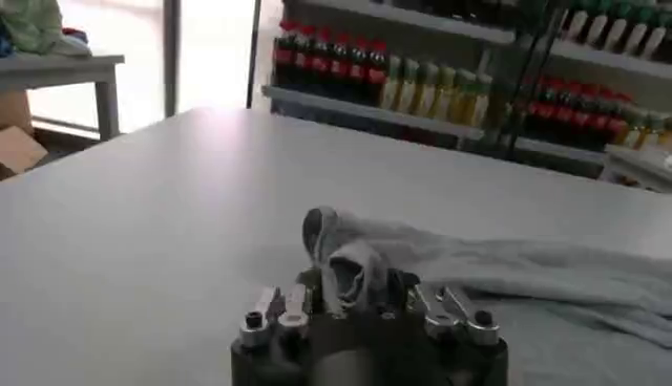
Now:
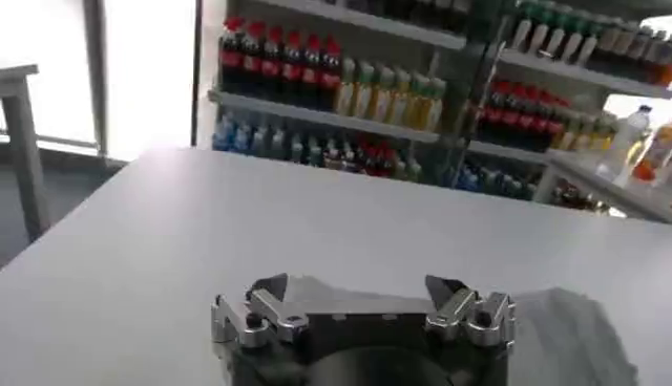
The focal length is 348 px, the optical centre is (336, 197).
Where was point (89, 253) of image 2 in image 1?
[148, 154]
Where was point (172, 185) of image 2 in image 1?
[220, 127]
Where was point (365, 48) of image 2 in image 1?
[413, 49]
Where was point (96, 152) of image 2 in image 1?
hidden
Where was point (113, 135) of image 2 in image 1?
hidden
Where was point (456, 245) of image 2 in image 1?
[477, 190]
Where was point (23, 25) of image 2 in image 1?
[117, 39]
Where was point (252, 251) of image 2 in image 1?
[280, 169]
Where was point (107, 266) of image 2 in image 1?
[160, 162]
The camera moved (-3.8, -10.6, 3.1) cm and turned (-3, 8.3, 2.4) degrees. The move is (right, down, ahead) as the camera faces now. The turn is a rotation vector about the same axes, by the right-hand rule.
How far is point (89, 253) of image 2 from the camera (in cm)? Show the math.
Same point in image 1: (148, 154)
Lens distortion: small
With the camera's turn undone = (148, 154) rotated by (3, -8.3, -2.4) degrees = (73, 140)
Parallax in y = 140 − 253 = -113 px
Pixels from centre = 140 − 197 = -57 px
Depth = (focal length × move down − pixels from centre × move ahead) ÷ parallax = (348 × (-10.6) − (-57) × 3.1) ÷ (-113) = (-3688.8 − (-176.7)) ÷ (-113) = -3512.1 ÷ (-113) = 31.1 cm
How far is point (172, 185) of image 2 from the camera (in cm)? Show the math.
Same point in image 1: (220, 127)
Lens distortion: small
With the camera's turn undone = (220, 127) rotated by (3, -8.3, -2.4) degrees = (155, 109)
Parallax in y = 109 − 185 = -76 px
Pixels from centre = 109 − 197 = -88 px
Depth = (focal length × move down − pixels from centre × move ahead) ÷ parallax = (348 × (-10.6) − (-88) × 3.1) ÷ (-76) = (-3688.8 − (-272.8)) ÷ (-76) = -3416 ÷ (-76) = 44.9 cm
